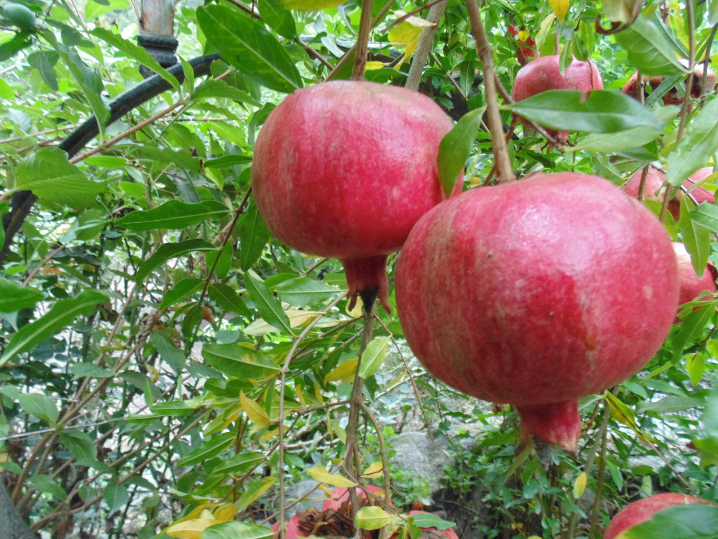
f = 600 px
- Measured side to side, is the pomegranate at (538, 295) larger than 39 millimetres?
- Yes.
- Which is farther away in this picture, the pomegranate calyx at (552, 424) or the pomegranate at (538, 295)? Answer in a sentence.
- I'd go with the pomegranate calyx.
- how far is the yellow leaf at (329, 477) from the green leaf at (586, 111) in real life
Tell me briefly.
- Roughly 222 millimetres.
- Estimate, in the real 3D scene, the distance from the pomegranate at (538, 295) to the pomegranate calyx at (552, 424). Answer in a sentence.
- It comes to 64 millimetres.
